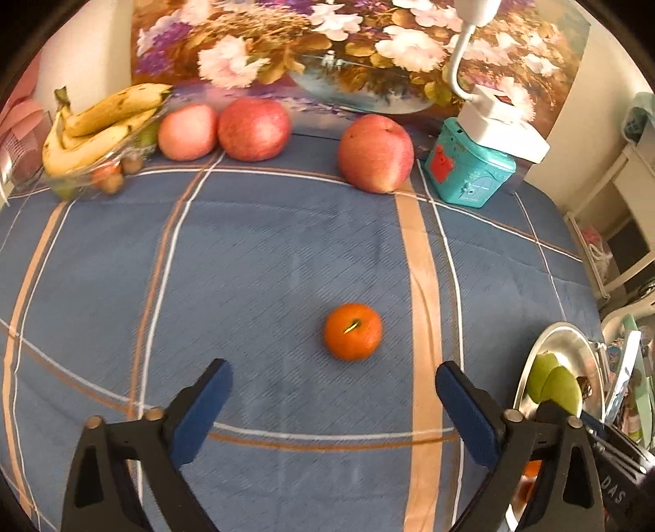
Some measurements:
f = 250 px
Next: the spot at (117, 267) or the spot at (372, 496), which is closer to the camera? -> spot at (372, 496)
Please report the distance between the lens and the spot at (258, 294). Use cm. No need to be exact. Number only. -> 18
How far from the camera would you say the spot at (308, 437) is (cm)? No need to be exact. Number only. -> 14
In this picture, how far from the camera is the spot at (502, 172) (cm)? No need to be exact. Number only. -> 21
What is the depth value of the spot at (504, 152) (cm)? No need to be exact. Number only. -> 20
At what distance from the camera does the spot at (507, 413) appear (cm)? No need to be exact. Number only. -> 6
